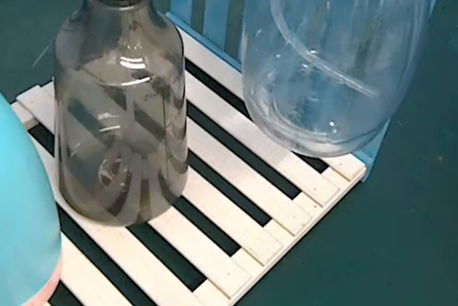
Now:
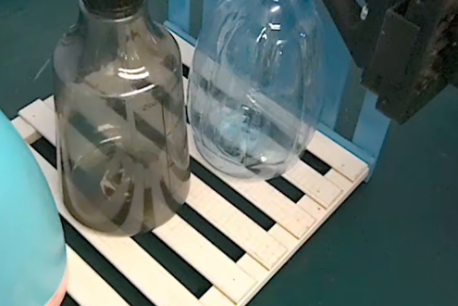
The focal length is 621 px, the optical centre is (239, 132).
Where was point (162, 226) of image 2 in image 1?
[158, 218]
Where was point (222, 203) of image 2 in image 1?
[219, 197]
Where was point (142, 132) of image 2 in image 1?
[140, 122]
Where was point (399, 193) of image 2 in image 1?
[395, 194]
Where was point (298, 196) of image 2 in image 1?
[295, 193]
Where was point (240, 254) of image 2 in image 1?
[235, 249]
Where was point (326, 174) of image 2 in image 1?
[323, 172]
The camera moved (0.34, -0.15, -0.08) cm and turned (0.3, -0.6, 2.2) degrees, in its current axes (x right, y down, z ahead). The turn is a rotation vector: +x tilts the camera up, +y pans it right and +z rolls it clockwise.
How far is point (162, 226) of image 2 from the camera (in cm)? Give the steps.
In image 1: (158, 218)
Lens distortion: small, but non-square pixels can throw off triangulation
Depth by eye: about 38.1 cm
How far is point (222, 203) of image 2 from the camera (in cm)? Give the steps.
In image 1: (219, 197)
Lens distortion: small, but non-square pixels can throw off triangulation
Depth by eye: about 39.6 cm
